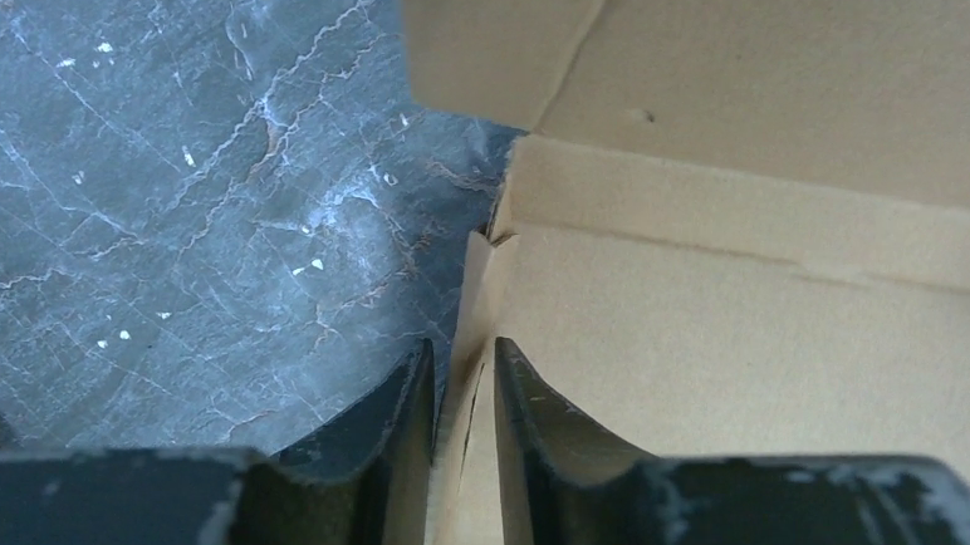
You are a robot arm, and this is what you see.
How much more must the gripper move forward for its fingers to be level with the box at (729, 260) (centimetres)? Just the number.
2.1
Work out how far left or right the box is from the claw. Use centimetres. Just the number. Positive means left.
-7.5
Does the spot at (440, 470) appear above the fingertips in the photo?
no
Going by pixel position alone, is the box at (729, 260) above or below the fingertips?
above
